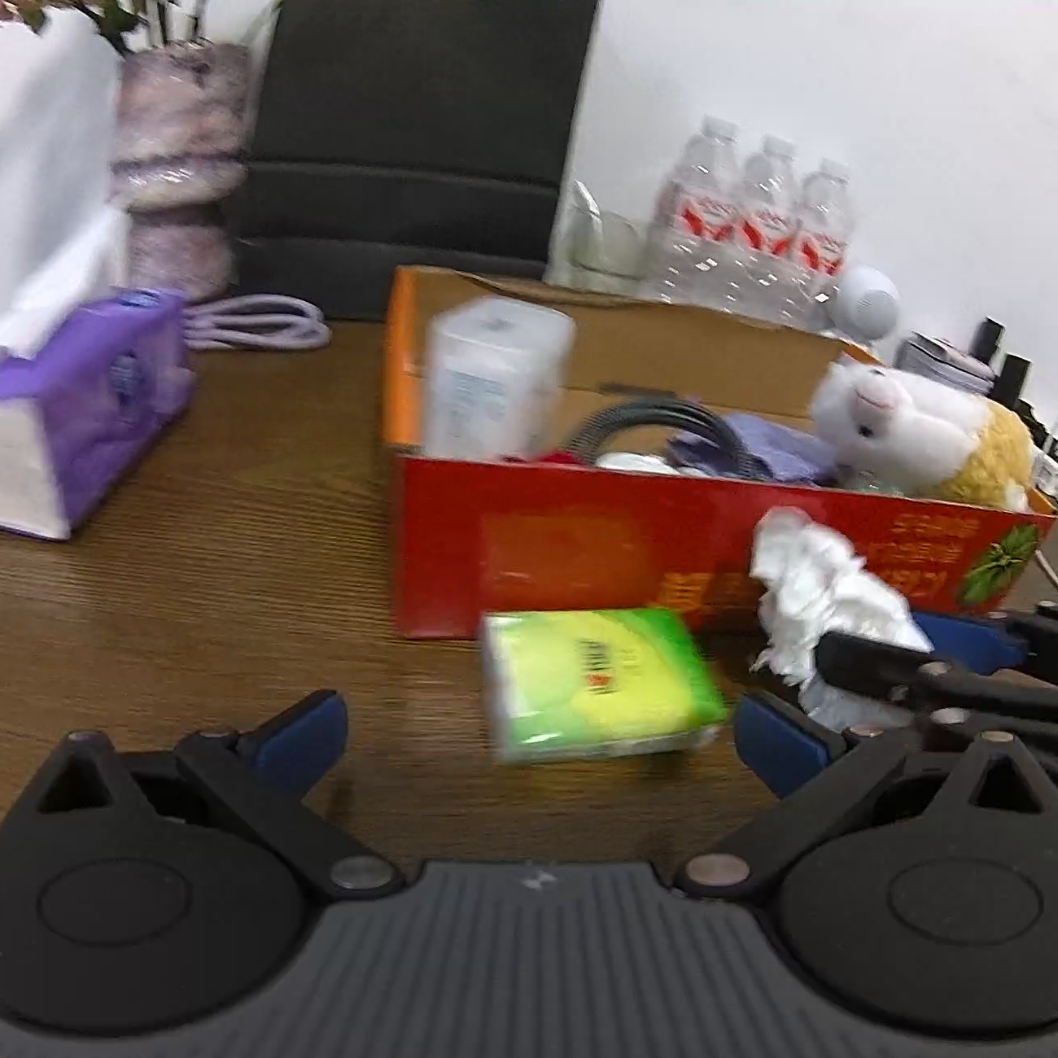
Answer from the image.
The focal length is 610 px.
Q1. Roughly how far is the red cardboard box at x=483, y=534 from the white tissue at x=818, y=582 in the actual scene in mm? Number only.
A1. 104

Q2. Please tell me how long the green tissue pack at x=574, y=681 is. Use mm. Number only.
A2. 69

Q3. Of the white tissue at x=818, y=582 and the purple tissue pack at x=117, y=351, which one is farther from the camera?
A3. purple tissue pack

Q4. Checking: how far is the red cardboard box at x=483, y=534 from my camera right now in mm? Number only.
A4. 173

